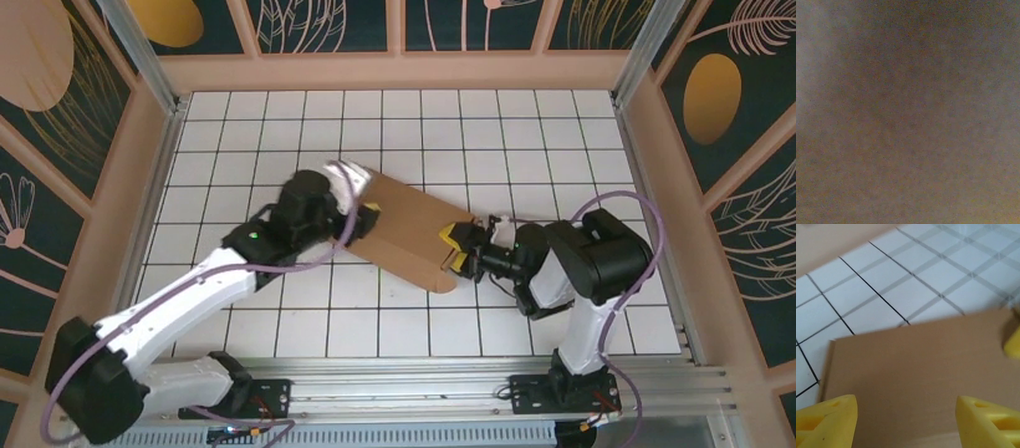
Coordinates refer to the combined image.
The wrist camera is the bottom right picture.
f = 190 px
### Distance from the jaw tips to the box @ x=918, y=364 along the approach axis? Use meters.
0.137 m ahead.

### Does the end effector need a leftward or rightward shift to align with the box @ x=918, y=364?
Right for the box @ x=918, y=364.

